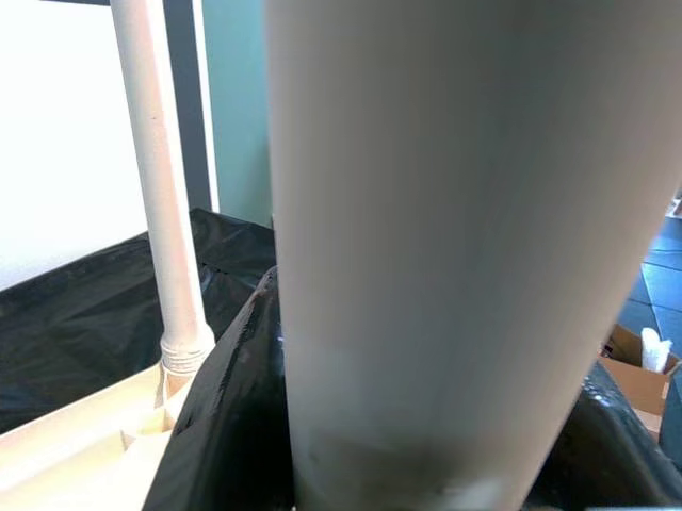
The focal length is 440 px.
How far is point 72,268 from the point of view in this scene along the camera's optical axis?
2.207ft

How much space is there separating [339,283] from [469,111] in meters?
0.024

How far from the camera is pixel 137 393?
0.391 m

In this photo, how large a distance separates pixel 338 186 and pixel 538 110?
0.067 feet

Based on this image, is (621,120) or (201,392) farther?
(201,392)

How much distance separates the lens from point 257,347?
6.4cm

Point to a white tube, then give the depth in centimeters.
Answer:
[448, 245], 4.5 centimeters

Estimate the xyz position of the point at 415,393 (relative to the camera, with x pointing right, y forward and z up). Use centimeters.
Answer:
(0.9, 5.6, -1.8)

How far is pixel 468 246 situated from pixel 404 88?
0.66 inches

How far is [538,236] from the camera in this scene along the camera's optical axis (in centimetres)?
4.4

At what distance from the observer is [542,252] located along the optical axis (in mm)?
45

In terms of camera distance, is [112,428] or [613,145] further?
[112,428]

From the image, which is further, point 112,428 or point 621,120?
point 112,428

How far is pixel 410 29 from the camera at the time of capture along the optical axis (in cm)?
3.8

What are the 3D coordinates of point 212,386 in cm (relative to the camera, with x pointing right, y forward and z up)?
(-1.9, 6.1, -1.8)

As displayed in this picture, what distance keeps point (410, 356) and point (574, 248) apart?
2.2 cm

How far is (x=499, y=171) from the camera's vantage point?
4.1 cm

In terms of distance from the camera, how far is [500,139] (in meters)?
0.040
